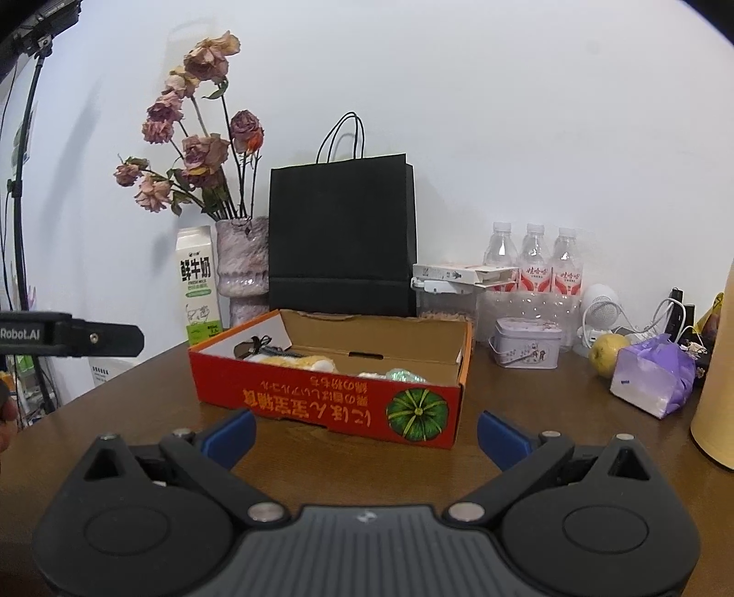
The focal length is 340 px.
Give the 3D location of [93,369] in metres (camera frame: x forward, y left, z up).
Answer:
(1.006, 1.069, -0.150)

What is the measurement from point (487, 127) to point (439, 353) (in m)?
0.420

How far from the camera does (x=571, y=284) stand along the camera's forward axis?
50.6cm

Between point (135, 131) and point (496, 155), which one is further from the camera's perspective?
point (135, 131)

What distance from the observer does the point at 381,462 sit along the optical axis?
0.295m

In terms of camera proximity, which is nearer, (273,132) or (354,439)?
(354,439)

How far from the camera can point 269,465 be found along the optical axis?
0.289 m

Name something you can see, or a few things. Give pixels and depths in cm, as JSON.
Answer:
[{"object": "small tin", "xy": [527, 342], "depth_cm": 47.6}, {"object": "purple tissue pack", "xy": [653, 376], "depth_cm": 31.2}, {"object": "apple", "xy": [608, 346], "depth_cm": 40.7}]

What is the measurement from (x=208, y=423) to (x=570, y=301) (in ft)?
1.902

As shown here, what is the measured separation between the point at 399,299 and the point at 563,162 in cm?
40.6

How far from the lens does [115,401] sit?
38.6 cm

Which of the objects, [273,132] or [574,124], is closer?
[574,124]

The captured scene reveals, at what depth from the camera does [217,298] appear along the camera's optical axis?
60.4cm

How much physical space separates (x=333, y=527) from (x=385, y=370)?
0.452 meters

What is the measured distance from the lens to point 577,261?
1.661ft

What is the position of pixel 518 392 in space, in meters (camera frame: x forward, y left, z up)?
(0.415, -0.199, -0.081)

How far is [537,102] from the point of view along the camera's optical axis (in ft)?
1.548

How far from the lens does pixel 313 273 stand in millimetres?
564
